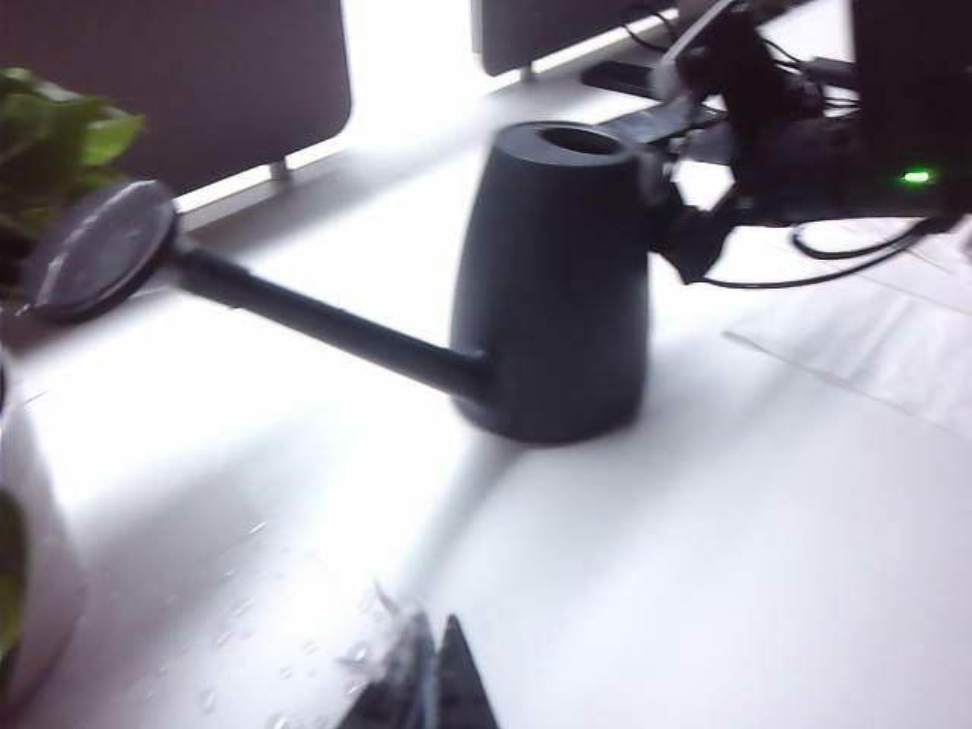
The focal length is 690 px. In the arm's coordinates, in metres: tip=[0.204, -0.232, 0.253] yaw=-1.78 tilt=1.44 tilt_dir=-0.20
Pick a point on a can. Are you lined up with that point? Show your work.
Can: pixel (553, 281)
Spot straight below the gripper: below the picture
Offset right in the picture ≈ 0.031 m
Offset up in the picture ≈ 0.283 m
Picture right, in the arm's axes = (cos(yaw), sin(yaw)) = (cos(-1.78), sin(-1.78)) = (-0.208, -0.978)
Picture up, in the arm's axes = (-sin(yaw), cos(yaw)) = (0.978, -0.208)
Move = offset right × picture right + offset up × picture up = 0.031 × (-0.208, -0.978) + 0.283 × (0.978, -0.208) = (0.270, -0.089) m
New position = tip + move = (0.204, -0.232) + (0.270, -0.089) = (0.474, -0.321) m
Length of the move = √(0.270² + (-0.089)²) = 0.284 m
Lined up (within 0.02 m)? 0.284 ≥ 0.02, so no
